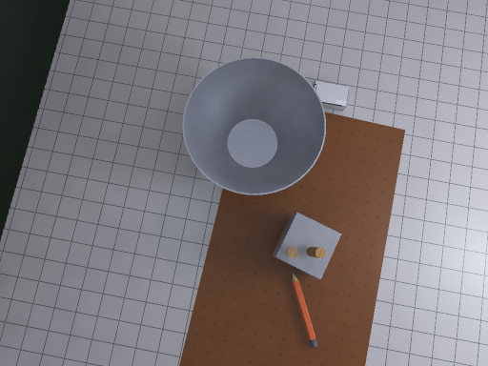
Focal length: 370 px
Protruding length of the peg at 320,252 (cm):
6 cm
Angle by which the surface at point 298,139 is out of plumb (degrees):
32°
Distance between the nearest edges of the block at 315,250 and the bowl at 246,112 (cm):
4 cm
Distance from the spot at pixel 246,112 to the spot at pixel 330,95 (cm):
13 cm
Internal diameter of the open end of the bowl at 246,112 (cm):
18 cm
